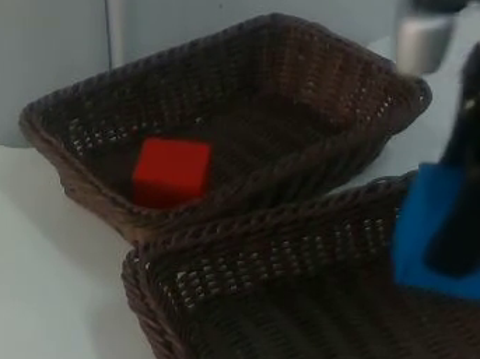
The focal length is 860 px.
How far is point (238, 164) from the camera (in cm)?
69.8
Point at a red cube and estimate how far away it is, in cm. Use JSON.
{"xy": [172, 166], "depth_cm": 61.0}
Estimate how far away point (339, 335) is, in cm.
55.4
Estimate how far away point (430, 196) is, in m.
0.449
